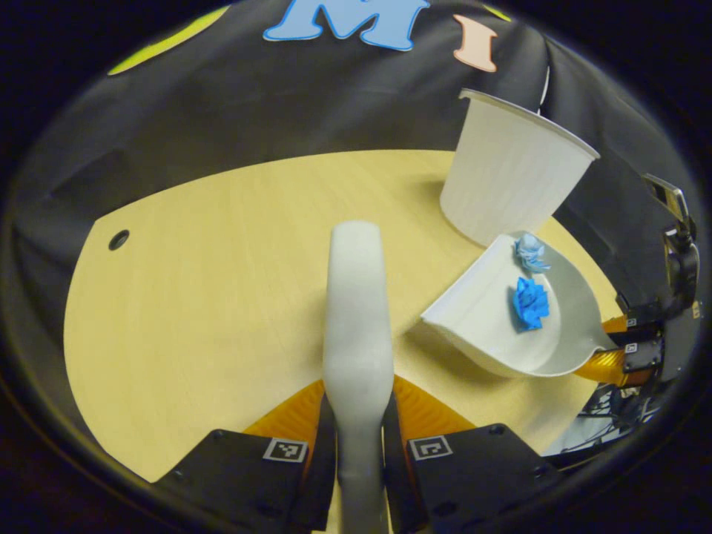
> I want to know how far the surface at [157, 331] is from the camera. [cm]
21.2 cm
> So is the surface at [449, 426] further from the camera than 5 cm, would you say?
yes
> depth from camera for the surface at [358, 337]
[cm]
11.2 cm
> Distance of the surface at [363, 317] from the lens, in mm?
118 mm
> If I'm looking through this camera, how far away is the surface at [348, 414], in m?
0.096 m
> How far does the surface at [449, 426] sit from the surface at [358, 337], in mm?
68 mm
